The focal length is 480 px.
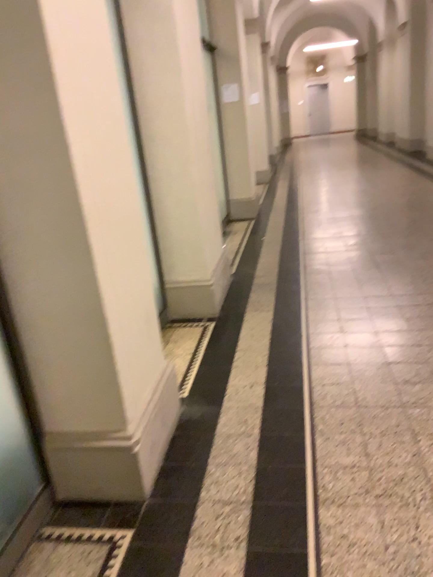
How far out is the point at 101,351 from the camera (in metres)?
1.68

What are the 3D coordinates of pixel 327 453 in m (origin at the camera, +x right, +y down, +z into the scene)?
(0.46, 0.71, 2.00)

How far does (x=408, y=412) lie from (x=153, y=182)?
2082mm

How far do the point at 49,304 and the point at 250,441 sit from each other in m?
1.08

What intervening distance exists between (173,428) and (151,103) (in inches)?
79.0

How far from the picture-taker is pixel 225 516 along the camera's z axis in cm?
173

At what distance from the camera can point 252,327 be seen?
10.8 ft

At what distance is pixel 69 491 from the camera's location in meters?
1.85

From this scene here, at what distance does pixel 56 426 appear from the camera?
179 cm

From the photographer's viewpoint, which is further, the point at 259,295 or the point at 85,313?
the point at 259,295

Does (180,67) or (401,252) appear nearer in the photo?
(180,67)

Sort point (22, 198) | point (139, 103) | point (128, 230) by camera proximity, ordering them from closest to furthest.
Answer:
point (22, 198)
point (128, 230)
point (139, 103)

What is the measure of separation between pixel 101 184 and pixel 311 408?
4.64 feet

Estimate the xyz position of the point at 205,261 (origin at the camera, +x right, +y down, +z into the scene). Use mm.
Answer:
(-78, -157, 3650)

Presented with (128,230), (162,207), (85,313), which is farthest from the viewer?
(162,207)

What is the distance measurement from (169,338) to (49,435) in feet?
4.85

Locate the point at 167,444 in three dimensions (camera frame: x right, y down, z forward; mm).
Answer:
(-219, 731, 2172)

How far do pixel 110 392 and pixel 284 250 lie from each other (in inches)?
137

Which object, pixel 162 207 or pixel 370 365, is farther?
pixel 162 207

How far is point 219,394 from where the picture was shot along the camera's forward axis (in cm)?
253

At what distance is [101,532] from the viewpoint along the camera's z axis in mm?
1728

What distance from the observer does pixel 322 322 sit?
324cm

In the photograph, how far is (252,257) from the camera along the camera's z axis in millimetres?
4879
